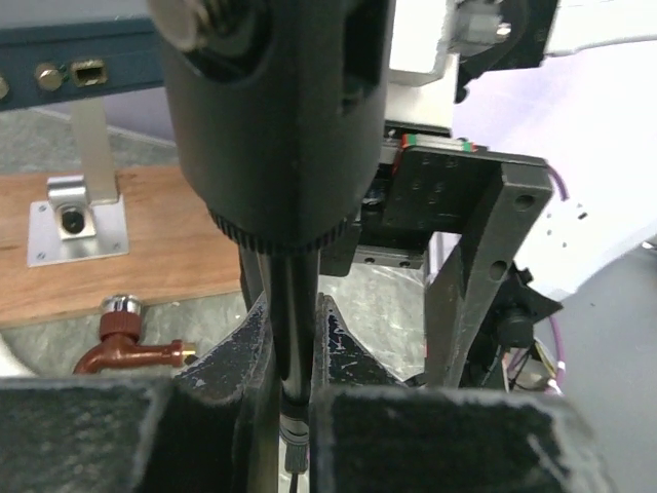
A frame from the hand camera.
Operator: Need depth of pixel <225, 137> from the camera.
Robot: About 6.2 cm.
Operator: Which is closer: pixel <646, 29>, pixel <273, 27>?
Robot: Pixel <273, 27>.
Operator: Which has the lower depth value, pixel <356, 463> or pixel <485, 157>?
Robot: Pixel <356, 463>.
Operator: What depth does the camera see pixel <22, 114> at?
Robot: About 63.5 cm.
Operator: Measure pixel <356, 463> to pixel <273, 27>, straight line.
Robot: About 4.7 cm.
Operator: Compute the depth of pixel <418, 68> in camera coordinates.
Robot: About 14.3 cm.
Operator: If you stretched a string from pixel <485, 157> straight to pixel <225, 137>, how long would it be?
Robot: About 13.8 cm.
